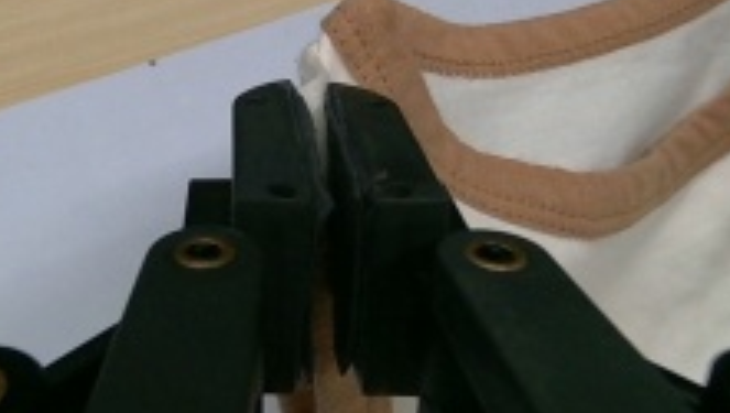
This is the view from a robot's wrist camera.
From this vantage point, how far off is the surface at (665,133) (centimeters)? 17.5
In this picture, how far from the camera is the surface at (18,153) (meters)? 0.199
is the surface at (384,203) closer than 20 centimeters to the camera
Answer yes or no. yes
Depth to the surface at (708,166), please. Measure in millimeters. 177
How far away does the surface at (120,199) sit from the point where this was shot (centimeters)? 19.5
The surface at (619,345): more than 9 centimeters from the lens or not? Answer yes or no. no
